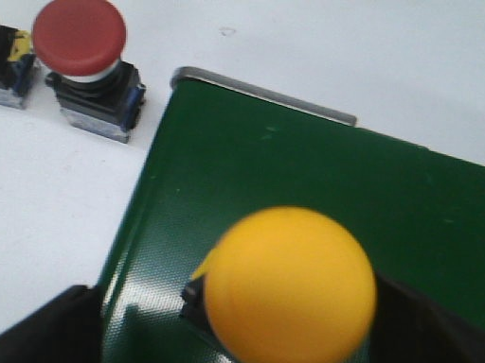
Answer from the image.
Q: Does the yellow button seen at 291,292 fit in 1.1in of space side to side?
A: no
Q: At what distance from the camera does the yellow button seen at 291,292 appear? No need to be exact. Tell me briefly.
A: The yellow button seen at 291,292 is at a depth of 0.11m.
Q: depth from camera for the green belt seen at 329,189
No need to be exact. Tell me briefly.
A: From where the picture was taken, the green belt seen at 329,189 is about 0.19m away.
